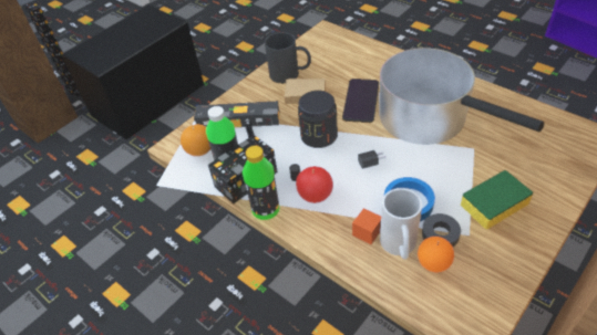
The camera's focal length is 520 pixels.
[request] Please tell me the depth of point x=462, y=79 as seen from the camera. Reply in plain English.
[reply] It's about 1.172 m away.
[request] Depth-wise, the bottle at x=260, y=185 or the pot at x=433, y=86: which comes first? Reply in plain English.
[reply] Going with the bottle.
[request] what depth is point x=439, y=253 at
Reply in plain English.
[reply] 0.890 m, roughly.
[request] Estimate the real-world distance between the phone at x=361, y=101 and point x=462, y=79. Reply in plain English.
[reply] Approximately 0.233 m.
